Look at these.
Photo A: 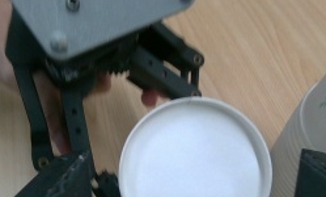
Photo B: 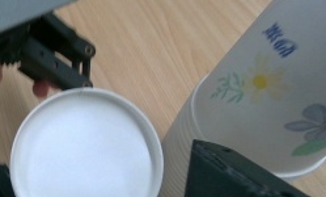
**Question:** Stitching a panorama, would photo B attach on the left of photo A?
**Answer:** no

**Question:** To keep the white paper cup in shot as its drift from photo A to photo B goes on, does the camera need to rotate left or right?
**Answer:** left

